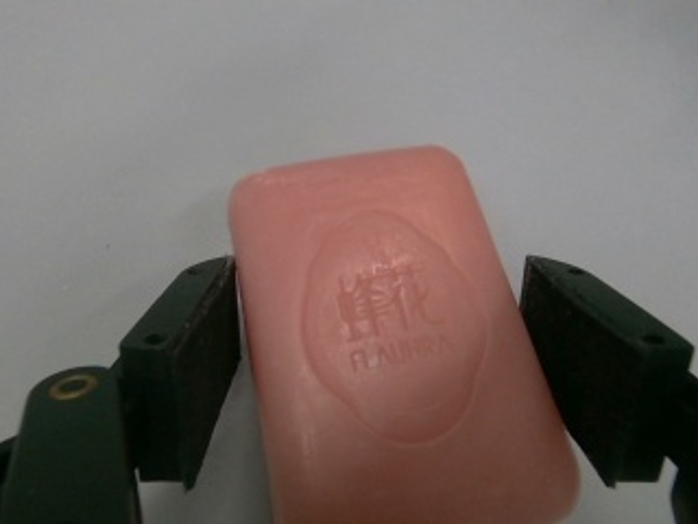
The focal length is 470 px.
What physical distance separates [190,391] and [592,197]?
0.117m

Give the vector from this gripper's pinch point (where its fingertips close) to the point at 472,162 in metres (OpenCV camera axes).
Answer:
(0.029, -0.034, 0.022)

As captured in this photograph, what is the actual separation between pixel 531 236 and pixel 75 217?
0.389 feet

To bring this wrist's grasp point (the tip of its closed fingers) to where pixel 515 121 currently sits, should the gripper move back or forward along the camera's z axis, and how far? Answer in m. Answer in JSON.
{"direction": "forward", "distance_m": 0.029}

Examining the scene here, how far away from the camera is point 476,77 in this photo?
148 mm

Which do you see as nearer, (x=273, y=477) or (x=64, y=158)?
(x=273, y=477)

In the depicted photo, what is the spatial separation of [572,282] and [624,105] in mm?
96

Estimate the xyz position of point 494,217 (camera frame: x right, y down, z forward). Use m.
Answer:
(0.039, -0.012, 0.128)

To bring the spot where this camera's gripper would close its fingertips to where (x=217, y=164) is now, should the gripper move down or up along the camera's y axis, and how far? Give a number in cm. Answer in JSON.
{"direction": "up", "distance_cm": 3.3}

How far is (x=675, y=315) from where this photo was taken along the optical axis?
121 mm

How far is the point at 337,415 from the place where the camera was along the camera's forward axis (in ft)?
0.261

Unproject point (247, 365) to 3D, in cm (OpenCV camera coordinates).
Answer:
(-2.0, 2.1, 9.3)

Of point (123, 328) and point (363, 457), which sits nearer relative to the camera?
point (363, 457)

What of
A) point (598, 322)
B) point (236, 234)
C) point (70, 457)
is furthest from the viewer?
point (236, 234)

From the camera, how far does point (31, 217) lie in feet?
0.381

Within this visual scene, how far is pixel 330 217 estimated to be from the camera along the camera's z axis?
94mm

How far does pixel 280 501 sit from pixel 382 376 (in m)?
0.027

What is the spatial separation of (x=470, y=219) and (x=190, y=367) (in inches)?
2.38

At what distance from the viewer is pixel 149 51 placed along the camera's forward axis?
0.464ft

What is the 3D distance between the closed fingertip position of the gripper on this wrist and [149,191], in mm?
64

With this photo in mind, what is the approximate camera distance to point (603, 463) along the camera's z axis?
0.231 feet

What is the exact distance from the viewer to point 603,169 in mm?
137

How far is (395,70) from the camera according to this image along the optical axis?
0.480ft

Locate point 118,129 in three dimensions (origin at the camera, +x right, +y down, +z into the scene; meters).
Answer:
(-0.065, -0.037, 0.129)

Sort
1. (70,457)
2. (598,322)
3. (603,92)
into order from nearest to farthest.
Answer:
(70,457) < (598,322) < (603,92)

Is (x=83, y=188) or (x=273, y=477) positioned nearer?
(x=273, y=477)

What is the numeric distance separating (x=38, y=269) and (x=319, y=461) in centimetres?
8.4
